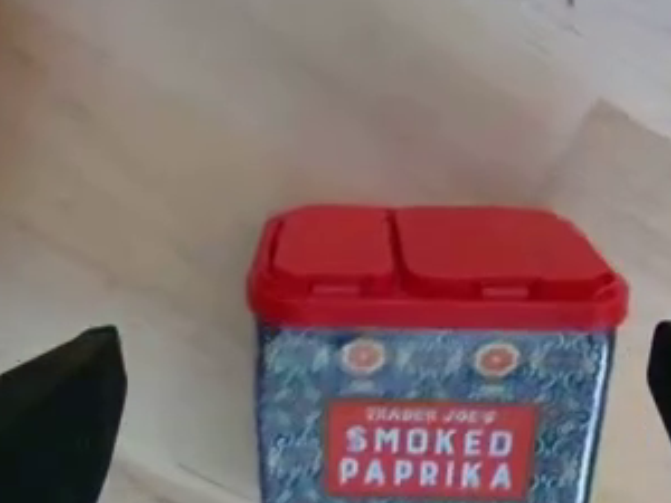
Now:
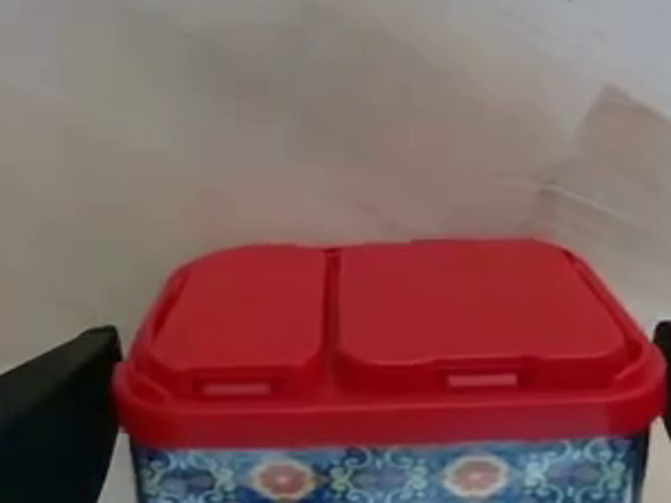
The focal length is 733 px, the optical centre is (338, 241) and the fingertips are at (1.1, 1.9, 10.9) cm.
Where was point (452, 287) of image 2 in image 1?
[482, 235]
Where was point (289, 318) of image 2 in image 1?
[369, 246]
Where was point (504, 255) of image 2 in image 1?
[520, 217]
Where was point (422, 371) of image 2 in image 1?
[463, 284]
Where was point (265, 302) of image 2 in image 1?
[347, 239]
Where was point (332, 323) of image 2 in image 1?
[399, 251]
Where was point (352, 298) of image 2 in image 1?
[411, 237]
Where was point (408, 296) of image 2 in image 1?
[450, 239]
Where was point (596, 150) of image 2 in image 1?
[590, 148]
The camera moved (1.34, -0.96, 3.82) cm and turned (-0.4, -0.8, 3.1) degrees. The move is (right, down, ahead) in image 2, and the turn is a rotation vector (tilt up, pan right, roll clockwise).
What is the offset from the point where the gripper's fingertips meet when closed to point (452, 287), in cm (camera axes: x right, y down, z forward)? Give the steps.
Same point in image 1: (482, 235)
Lens distortion: small
With the camera's turn undone = (482, 235) rotated by (0.4, 0.8, -3.1) degrees = (492, 222)
Shift in y = 222 - 287 = -65 px
Pixels from centre = 222 - 241 = -19 px
Depth = (focal length · move down - pixels from centre · move ahead) / shift = (733 · (-0.96) - (-19) · 3.82) / (-65) = (-703.68 - (-72.58)) / (-65) = -631.1 / (-65) = 9.7 cm
Right of the camera = (x - centre x) · depth / focal length = (452 - 338) · 9.7 / 733 = 1.5 cm
Down from the camera = (y - centre y) · depth / focal length = (287 - 241) · 9.7 / 733 = 0.6 cm
From the fingertips = (right, down, depth) - fingertips = (1.5, 0.6, 9.7) - (1.1, 1.9, 10.9) = (0.4, -1.3, -1.2) cm
Would the fingertips close on that exact spot? maybe
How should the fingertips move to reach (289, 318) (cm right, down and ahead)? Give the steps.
Same point in image 1: (369, 246)
Lens distortion: small
With the camera's turn undone = (369, 246) rotated by (0.4, 0.8, -3.1) degrees = (379, 239)
Shift in x = 379 - 289 = 90 px
Pixels from centre = 379 - 338 = 41 px
Depth = (focal length · move right - pixels from centre · move ahead) / shift = (733 · 1.34 - 41 · 3.82) / 90 = (982.22 - 156.62) / 90 = 825.6 / 90 = 9.2 cm
Right of the camera = (x - centre x) · depth / focal length = (289 - 338) · 9.2 / 733 = -0.6 cm
Down from the camera = (y - centre y) · depth / focal length = (318 - 241) · 9.2 / 733 = 1.0 cm
From the fingertips = (right, down, depth) - fingertips = (-0.6, 1.0, 9.2) - (1.1, 1.9, 10.9) = (-1.7, -0.9, -1.7) cm
Would the fingertips close on that exact spot? maybe
